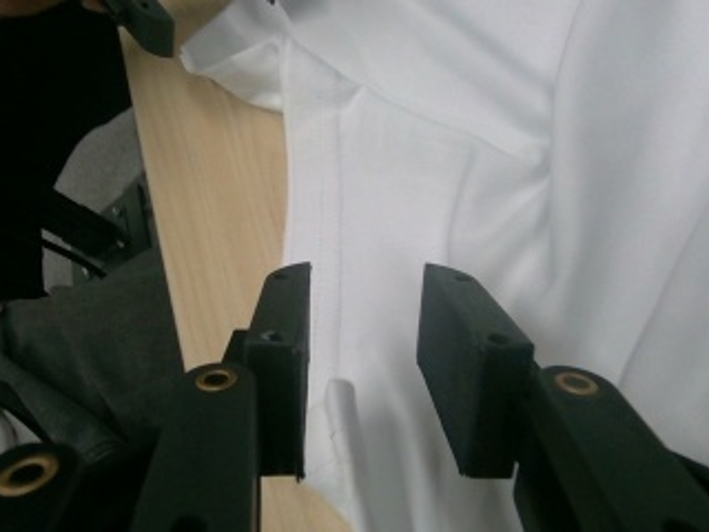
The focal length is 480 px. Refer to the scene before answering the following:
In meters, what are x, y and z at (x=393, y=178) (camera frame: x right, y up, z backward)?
(0.014, 0.032, -0.175)

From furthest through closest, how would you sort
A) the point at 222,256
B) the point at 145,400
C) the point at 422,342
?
the point at 145,400, the point at 222,256, the point at 422,342

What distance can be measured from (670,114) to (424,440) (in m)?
0.11

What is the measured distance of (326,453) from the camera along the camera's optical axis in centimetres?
14.2

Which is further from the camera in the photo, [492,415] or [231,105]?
[231,105]

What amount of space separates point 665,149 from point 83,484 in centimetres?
15.5

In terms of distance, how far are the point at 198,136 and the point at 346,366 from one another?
15.5 centimetres

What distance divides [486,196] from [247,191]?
0.10m

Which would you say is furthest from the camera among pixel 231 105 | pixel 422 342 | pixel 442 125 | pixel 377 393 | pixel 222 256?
pixel 231 105

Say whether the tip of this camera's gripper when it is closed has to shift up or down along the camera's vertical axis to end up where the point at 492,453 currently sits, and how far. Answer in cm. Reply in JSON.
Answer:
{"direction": "down", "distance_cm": 2.3}

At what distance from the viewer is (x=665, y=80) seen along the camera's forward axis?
146 mm

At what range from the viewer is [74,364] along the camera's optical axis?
0.35m

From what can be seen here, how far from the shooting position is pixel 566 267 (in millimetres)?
136

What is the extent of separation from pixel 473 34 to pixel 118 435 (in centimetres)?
33.9

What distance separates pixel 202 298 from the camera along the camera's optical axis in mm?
192

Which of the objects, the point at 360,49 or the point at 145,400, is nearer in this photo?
the point at 360,49

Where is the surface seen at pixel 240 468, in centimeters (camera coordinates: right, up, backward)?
(-1.3, -2.3, -5.3)

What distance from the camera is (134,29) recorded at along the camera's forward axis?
0.19m

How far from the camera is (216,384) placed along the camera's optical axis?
69mm

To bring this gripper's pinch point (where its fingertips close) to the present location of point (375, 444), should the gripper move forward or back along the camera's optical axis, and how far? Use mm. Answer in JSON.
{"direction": "forward", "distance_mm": 24}

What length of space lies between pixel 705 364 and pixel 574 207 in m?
0.05

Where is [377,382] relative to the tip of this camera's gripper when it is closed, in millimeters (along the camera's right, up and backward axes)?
(6, -28, -32)

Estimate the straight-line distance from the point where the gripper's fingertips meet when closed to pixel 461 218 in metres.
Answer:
0.06

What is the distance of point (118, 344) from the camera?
351 millimetres

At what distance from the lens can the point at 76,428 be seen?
0.33 meters

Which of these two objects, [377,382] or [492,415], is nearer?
[492,415]

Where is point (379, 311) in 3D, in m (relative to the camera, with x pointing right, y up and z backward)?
(0.008, -0.014, -0.155)
